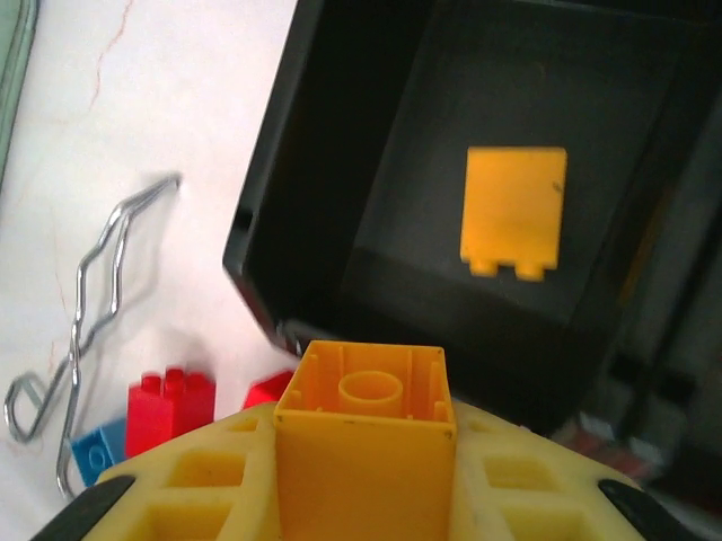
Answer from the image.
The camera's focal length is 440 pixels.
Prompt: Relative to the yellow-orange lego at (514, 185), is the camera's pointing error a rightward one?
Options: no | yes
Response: no

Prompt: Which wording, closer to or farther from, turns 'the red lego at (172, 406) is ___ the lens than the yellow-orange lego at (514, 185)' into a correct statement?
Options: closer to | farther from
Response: farther from

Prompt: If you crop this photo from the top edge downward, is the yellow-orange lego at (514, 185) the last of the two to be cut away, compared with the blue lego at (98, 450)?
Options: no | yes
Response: no

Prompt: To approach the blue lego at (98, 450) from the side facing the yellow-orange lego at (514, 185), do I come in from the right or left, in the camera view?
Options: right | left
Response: right

